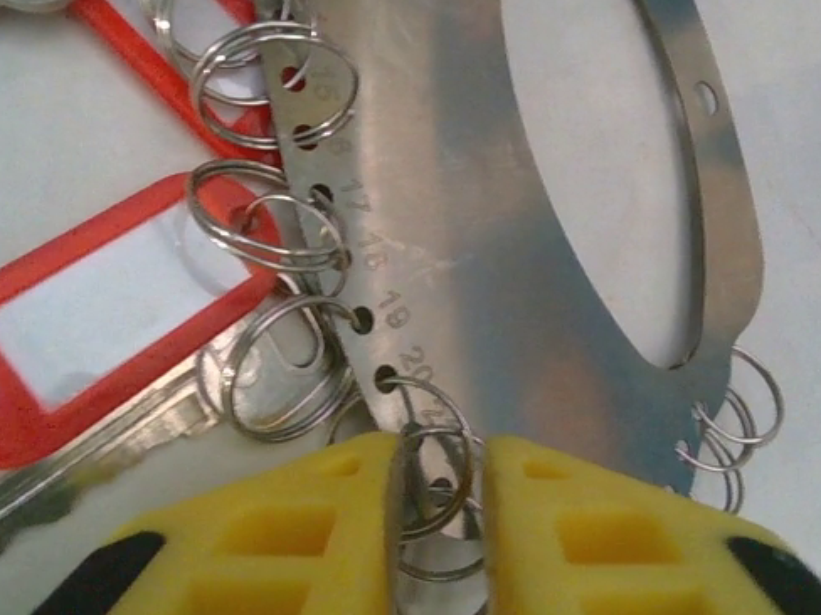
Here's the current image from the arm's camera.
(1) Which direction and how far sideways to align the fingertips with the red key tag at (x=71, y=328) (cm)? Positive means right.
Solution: -4.7
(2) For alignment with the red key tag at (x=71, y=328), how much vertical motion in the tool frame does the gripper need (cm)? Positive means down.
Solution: -2.3
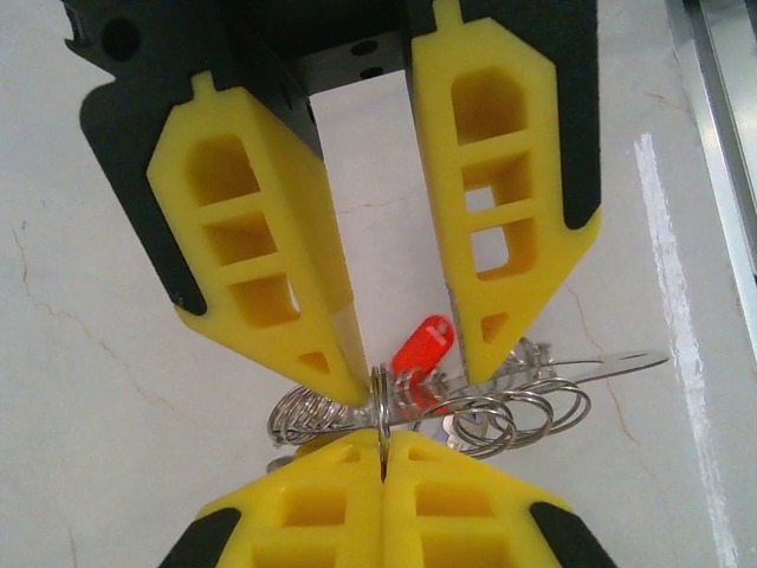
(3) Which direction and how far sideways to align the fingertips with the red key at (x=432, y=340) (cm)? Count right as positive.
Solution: 2.7
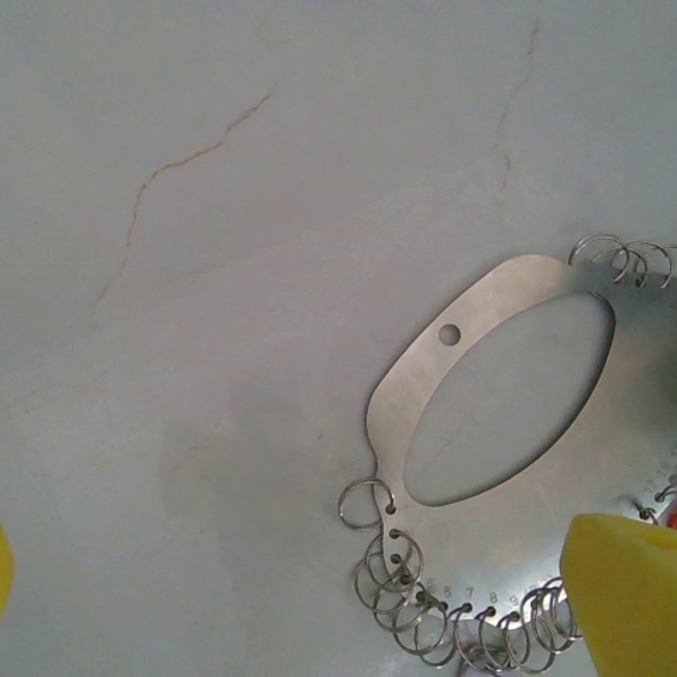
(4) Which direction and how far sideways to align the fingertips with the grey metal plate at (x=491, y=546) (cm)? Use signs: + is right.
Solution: 8.4
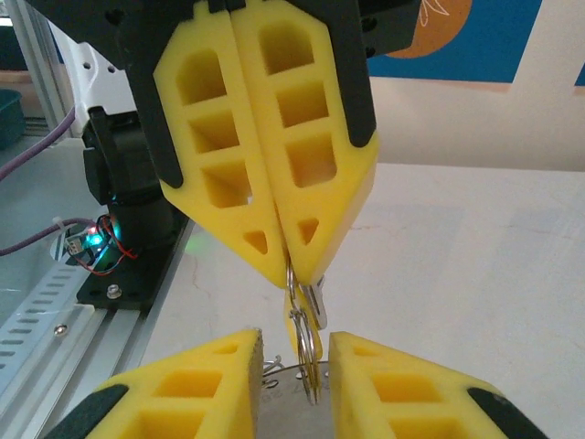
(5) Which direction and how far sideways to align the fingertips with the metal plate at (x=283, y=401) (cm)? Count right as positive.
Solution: -0.7
